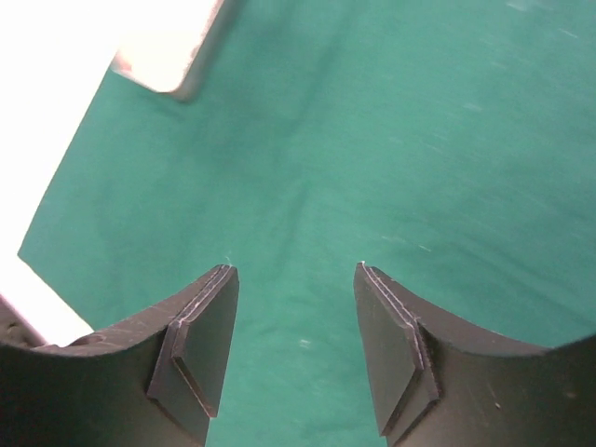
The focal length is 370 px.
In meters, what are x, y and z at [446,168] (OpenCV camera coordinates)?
(0.123, -0.044, 0.298)

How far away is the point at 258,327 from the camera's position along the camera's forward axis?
341mm

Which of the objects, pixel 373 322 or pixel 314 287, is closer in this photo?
pixel 373 322

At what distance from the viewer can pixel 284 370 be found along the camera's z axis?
33.0cm

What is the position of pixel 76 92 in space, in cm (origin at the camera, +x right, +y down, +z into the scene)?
(-27.0, -16.0, 44.7)

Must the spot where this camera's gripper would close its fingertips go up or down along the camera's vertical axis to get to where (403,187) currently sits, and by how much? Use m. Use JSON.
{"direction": "up", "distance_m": 0.048}

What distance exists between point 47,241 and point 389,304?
0.474 metres

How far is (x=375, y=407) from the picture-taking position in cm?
11.5

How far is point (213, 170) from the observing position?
1.214ft

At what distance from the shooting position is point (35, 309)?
0.442 metres

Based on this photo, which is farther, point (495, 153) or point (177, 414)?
point (495, 153)

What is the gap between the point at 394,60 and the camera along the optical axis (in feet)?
1.044

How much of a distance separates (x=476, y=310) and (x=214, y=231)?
0.797 ft

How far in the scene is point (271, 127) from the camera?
35.2cm

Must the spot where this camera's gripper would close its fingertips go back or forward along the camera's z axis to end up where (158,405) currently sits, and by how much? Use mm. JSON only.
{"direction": "back", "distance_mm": 80}

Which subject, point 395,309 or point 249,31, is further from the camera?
point 249,31

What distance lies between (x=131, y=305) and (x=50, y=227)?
155 mm

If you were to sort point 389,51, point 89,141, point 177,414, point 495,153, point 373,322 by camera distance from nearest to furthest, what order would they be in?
point 177,414 → point 373,322 → point 495,153 → point 389,51 → point 89,141

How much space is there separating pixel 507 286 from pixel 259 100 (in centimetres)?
27.2

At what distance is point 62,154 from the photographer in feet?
1.462

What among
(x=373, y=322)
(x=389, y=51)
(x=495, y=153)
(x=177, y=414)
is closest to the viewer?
(x=177, y=414)

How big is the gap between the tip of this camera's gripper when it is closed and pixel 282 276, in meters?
0.191

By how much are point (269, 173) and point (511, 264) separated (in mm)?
218

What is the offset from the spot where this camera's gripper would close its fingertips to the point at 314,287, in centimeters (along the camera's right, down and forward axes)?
(1.9, 3.9, 17.7)

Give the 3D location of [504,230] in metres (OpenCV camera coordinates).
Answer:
(0.160, 0.006, 0.280)

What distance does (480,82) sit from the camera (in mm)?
294

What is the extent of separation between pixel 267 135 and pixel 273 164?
0.029 metres
